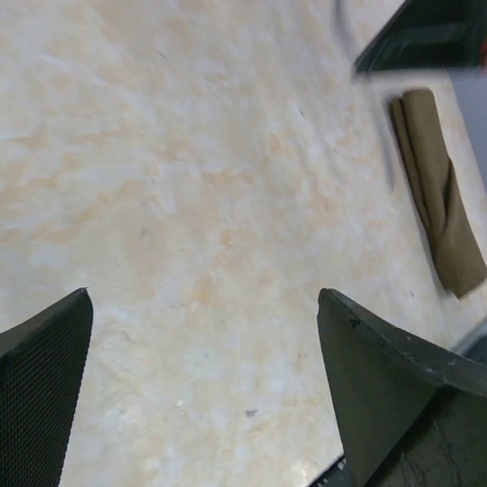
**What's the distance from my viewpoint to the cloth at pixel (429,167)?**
515 millimetres

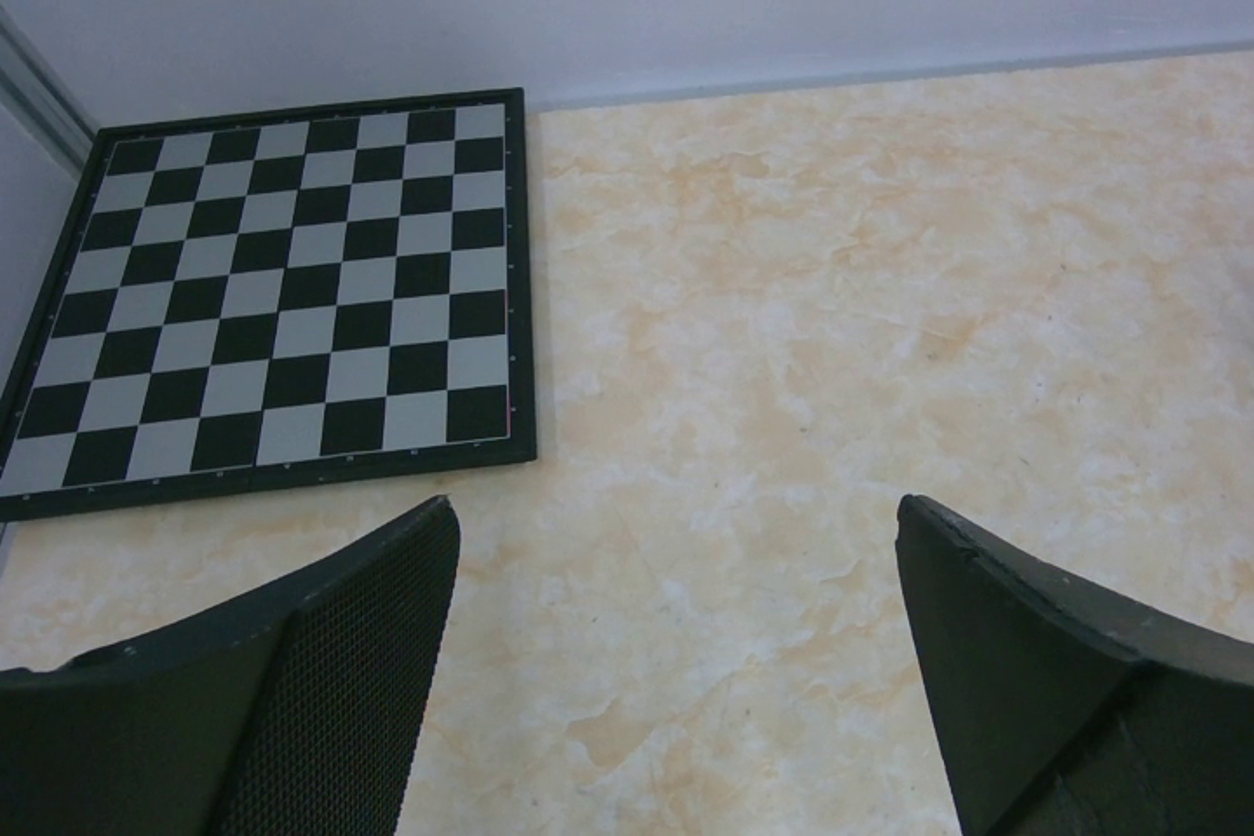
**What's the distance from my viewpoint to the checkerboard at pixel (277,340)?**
460 millimetres

